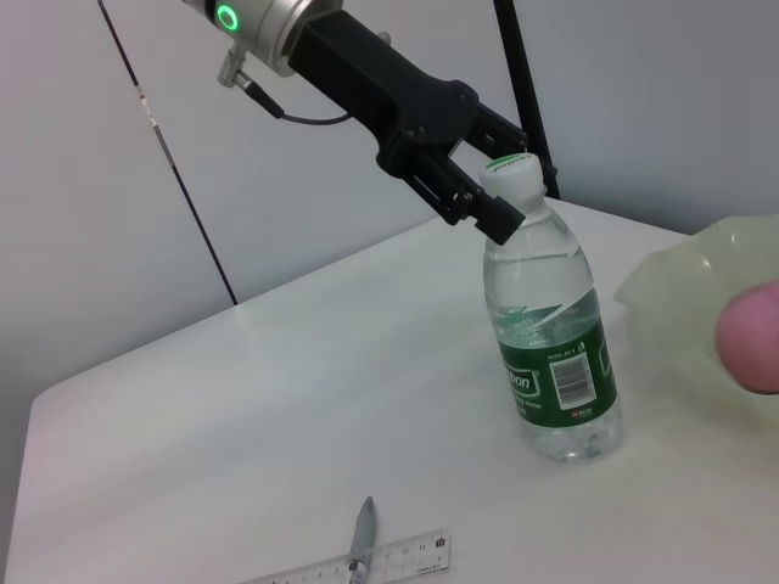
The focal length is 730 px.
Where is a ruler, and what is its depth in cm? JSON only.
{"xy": [402, 560], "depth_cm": 39.8}
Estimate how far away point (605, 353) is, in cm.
40.9
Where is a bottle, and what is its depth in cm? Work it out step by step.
Position in the image: (542, 297)
Opposite edges: (506, 157), (582, 460)
Span in pixels = √((582 - 506)² + (460 - 157)²) = 312 px
Real span ≈ 17.8 cm
Distance from the camera = focal length · real span / span in pixels = 730 · 17.8 / 312 = 41.6 cm
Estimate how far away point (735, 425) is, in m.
0.415
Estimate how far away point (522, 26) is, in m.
0.815
